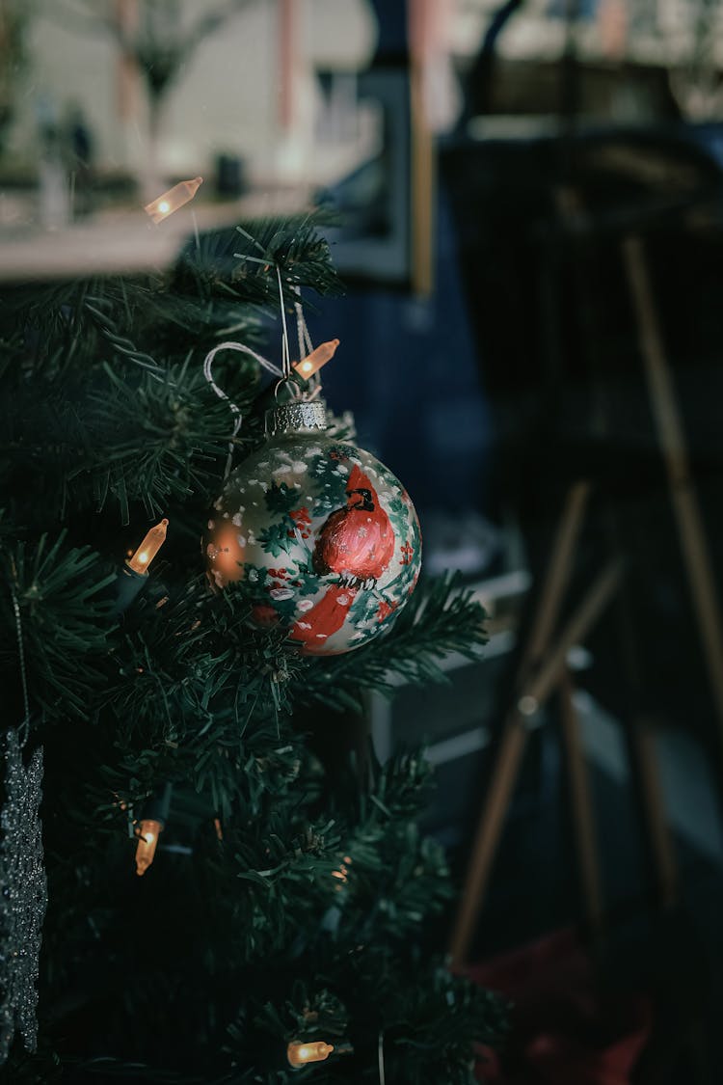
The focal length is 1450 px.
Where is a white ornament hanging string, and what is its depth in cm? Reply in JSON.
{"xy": [262, 362], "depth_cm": 48.6}
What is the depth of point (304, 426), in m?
0.476
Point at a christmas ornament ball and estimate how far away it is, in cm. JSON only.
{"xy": [314, 535], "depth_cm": 45.0}
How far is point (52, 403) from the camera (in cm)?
46.7
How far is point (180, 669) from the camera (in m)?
0.452
